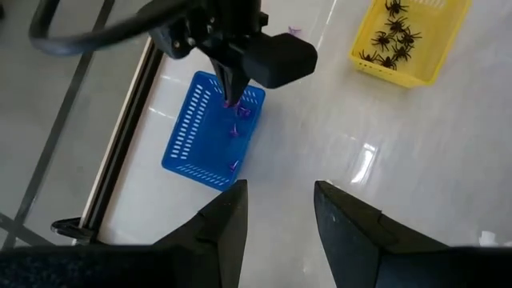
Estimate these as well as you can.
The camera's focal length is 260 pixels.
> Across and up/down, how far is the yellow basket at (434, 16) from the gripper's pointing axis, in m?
right: 0.247m / up: 0.107m
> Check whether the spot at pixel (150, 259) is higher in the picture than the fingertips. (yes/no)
no
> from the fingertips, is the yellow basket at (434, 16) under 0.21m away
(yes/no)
no
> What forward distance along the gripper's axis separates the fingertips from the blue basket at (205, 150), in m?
0.299m
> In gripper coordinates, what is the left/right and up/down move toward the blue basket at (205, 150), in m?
left: 0.098m / down: 0.096m
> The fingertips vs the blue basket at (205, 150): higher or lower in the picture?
lower
